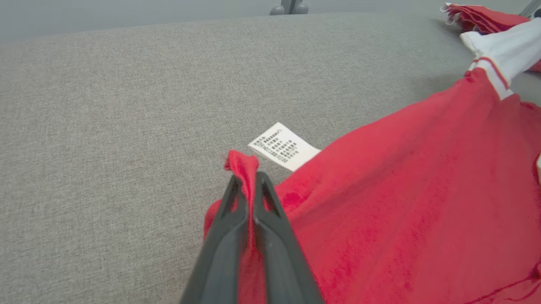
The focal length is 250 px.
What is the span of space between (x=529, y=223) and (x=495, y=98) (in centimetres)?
12.2

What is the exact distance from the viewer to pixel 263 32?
32.3cm

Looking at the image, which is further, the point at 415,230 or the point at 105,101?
the point at 105,101

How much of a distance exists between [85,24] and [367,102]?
57.8 cm

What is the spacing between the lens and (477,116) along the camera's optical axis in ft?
0.837

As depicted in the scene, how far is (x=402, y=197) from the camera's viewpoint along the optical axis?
200mm

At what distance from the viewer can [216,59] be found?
0.277m

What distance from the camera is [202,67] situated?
266 mm

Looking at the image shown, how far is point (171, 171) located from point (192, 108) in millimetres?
67

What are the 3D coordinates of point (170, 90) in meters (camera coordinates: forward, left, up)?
(0.238, 0.096, 0.060)

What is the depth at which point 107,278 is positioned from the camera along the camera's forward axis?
0.473 ft

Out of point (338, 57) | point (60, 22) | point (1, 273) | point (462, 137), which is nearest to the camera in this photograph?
point (1, 273)

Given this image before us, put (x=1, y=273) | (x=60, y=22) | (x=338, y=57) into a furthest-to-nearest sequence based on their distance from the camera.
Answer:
(x=60, y=22)
(x=338, y=57)
(x=1, y=273)

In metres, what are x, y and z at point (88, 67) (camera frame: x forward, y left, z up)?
(0.245, 0.187, 0.087)

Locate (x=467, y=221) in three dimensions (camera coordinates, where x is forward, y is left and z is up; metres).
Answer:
(0.205, -0.160, -0.057)

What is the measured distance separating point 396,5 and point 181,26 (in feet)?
2.403

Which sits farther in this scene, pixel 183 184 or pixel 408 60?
pixel 408 60

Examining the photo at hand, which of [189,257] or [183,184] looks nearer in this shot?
[189,257]

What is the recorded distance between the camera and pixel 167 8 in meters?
0.536

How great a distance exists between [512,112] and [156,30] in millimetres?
428

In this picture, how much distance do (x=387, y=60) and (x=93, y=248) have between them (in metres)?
0.358

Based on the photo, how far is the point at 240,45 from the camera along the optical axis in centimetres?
30.0

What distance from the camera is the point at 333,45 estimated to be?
325 millimetres
